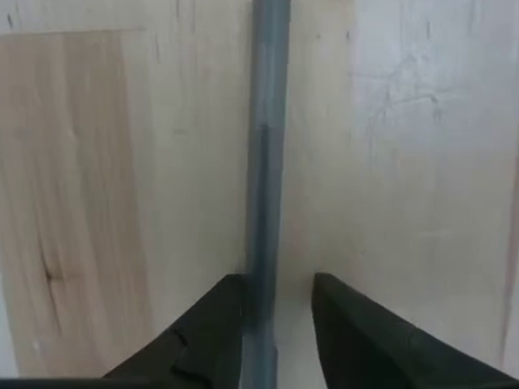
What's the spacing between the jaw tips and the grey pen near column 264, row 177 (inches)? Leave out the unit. 1.2
